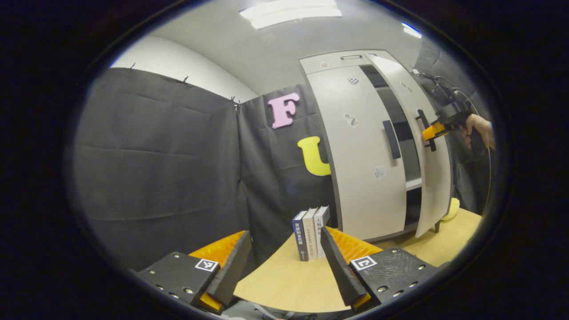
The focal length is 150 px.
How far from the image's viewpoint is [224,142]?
42.52 inches

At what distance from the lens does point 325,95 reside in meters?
0.505

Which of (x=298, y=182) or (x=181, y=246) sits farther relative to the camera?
(x=298, y=182)

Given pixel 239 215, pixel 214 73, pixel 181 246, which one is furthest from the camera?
pixel 214 73

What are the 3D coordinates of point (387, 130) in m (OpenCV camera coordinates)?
(0.341, -0.120, 0.367)

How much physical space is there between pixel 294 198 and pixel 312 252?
1.893 ft

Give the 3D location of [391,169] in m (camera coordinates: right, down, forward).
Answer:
(0.365, 0.029, 0.384)

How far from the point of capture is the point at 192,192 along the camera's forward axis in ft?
2.365

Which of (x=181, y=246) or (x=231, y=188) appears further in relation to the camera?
(x=231, y=188)

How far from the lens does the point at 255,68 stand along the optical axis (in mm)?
1977

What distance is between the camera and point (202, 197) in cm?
78.0

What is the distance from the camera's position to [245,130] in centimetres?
124.3

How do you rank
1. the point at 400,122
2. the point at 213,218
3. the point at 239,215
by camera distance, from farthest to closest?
the point at 239,215, the point at 213,218, the point at 400,122

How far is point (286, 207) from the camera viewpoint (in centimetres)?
114.3

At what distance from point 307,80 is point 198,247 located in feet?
3.963

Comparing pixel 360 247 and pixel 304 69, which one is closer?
pixel 360 247

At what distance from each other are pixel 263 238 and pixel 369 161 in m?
1.208

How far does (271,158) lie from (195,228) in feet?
2.762

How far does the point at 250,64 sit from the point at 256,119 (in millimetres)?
1616

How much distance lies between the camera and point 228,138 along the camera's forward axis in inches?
44.83

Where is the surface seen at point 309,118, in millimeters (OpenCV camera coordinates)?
(212, -416, 1127)

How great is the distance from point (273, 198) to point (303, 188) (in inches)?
10.63

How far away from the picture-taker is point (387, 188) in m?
0.387
